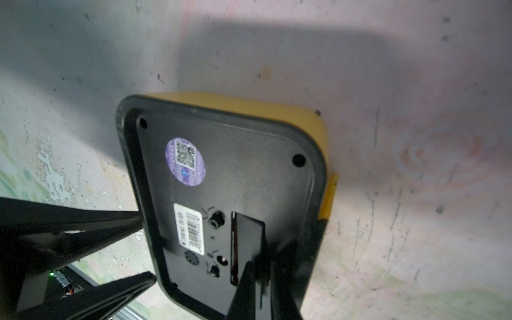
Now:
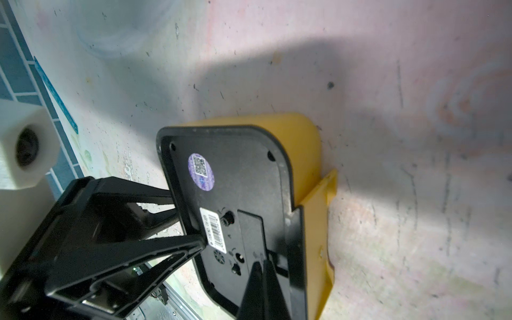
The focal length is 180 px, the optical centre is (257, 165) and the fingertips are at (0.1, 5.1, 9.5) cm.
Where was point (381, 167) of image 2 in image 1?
[351, 191]
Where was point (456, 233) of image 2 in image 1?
[396, 246]
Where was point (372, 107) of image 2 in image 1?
[351, 141]
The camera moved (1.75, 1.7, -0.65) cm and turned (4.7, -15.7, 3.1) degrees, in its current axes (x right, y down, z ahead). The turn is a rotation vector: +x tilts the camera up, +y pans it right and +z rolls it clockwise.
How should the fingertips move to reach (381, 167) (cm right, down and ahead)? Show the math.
In image 1: (351, 191)
Lens distortion: small
Without the rotation = (351, 191) rotated by (-4.7, 15.7, -3.1) degrees = (431, 206)
Disparity in x = 431 - 381 = 50 px
Pixels from centre = 431 - 257 = 174 px
Depth = (focal length × move right - pixels from centre × move ahead) / disparity = (180 × 1.75 - 174 × (-0.65)) / 50 = (315 - (-113.1)) / 50 = 428.1 / 50 = 8.6 cm
Right of the camera = (x - centre x) × depth / focal length = (381 - 257) × 8.6 / 180 = 5.9 cm
Down from the camera = (y - centre y) × depth / focal length = (167 - 165) × 8.6 / 180 = 0.1 cm
Offset = (right, down, depth) - fingertips = (5.9, 0.1, 8.6) - (0.1, 5.1, 9.5) = (5.8, -5.0, -0.9) cm
Between the fingers? no
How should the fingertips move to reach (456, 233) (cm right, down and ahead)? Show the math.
In image 1: (396, 246)
Lens distortion: small
Without the rotation = (396, 246) rotated by (-4.7, 15.7, -3.1) degrees = (518, 284)
Disparity in x = 518 - 456 = 62 px
Pixels from centre = 518 - 257 = 261 px
Depth = (focal length × move right - pixels from centre × move ahead) / disparity = (180 × 1.75 - 261 × (-0.65)) / 62 = (315 - (-169.65)) / 62 = 484.65 / 62 = 7.8 cm
Right of the camera ≈ 8.7 cm
Down from the camera ≈ 2.8 cm
Offset = (right, down, depth) - fingertips = (8.7, 2.8, 7.8) - (0.1, 5.1, 9.5) = (8.6, -2.3, -1.7) cm
Between the fingers? no
